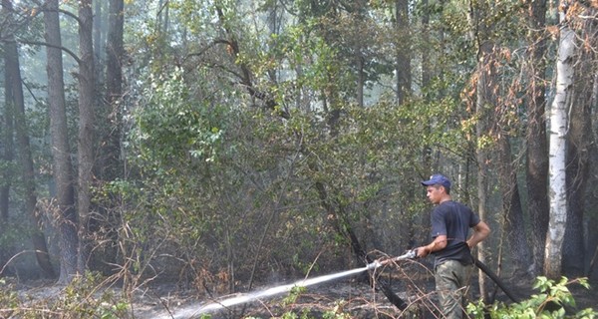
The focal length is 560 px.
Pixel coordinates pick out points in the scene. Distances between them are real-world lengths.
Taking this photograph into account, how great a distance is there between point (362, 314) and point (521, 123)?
4.25 meters

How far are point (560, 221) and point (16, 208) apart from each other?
21483 millimetres

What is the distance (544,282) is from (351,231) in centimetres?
512

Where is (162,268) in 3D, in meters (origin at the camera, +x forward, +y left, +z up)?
(12.68, 3.08, -2.47)

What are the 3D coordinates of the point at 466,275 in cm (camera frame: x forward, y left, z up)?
(596, -179, -123)

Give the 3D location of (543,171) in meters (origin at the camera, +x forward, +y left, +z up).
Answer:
(11.46, -5.01, -0.25)

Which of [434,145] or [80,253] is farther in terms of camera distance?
[80,253]

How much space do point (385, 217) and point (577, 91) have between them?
410 centimetres

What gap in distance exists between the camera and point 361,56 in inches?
574

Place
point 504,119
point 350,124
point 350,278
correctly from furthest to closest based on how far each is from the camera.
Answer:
point 350,278
point 350,124
point 504,119

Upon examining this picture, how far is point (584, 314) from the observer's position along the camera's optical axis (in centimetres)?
438

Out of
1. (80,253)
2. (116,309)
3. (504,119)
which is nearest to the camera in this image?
(116,309)

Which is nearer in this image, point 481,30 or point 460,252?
point 460,252

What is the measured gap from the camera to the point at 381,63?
635 inches

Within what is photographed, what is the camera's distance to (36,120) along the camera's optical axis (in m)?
19.6

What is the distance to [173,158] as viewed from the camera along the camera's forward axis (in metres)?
8.33

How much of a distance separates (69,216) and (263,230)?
8381 millimetres

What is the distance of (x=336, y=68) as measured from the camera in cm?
902

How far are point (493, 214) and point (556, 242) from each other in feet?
29.1

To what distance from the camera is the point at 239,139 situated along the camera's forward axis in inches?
330

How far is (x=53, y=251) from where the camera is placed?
23.0 meters

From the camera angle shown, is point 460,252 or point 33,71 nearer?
point 460,252

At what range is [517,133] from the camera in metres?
9.38
